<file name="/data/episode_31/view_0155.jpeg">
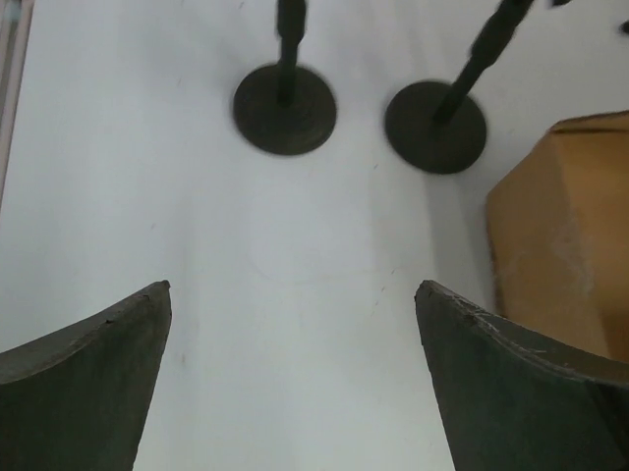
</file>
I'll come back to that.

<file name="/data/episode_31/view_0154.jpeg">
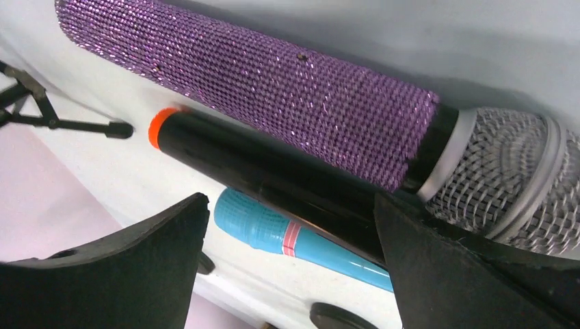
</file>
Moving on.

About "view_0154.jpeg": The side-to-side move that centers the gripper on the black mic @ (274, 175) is 0.4 inches to the left.
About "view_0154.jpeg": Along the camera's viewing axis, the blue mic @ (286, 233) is 8.1 inches out.
